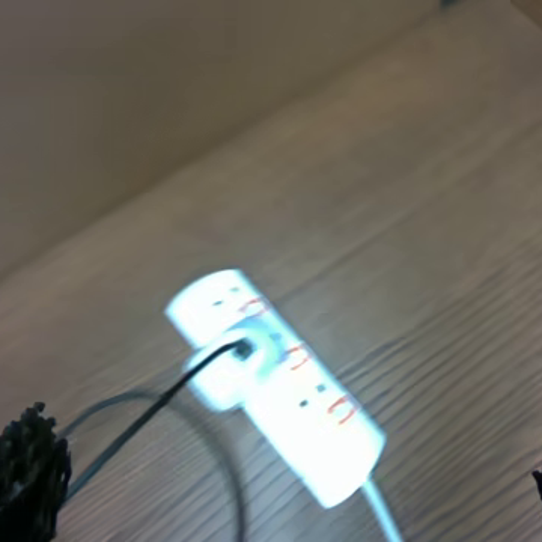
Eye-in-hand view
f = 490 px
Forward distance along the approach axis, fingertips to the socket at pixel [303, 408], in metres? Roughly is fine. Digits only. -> 0.22
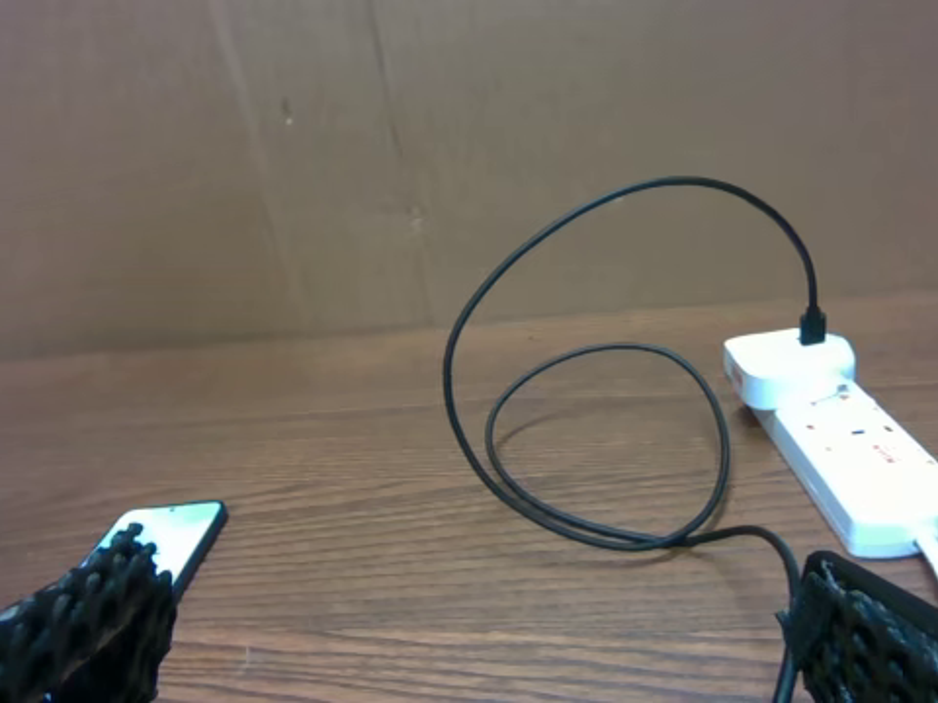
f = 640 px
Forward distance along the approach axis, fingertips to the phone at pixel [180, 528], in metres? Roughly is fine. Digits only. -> 0.24
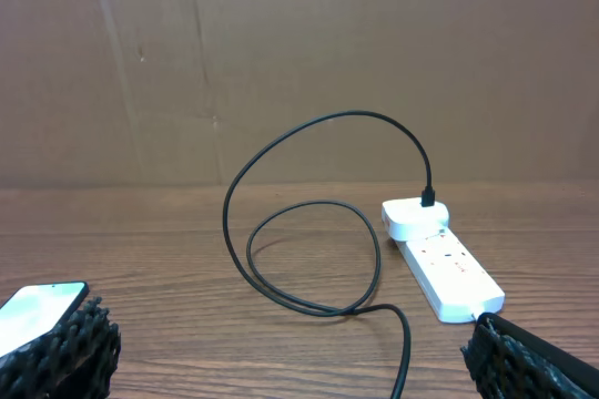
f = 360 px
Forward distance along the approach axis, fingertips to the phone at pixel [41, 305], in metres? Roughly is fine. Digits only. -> 0.21
